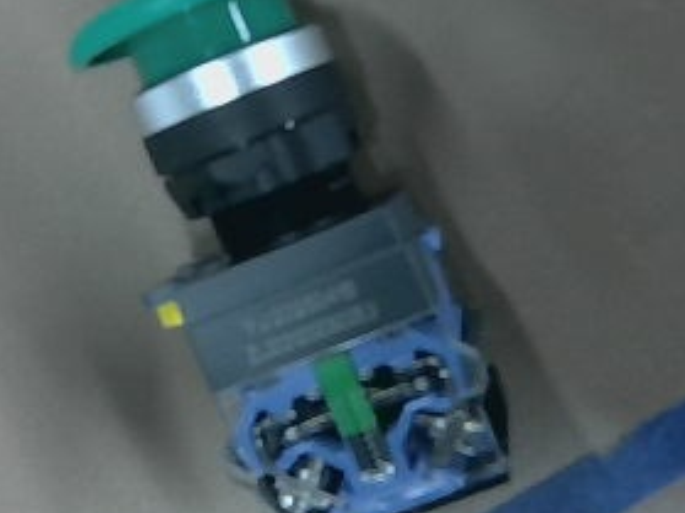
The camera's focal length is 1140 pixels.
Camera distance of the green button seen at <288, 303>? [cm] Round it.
16 centimetres
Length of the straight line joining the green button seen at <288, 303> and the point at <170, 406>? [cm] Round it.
3 centimetres
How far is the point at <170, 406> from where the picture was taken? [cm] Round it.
18 centimetres
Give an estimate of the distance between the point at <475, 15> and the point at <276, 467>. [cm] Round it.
7 centimetres
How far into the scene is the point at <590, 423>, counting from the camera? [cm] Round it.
18 centimetres
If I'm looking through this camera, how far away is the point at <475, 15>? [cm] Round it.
17 centimetres
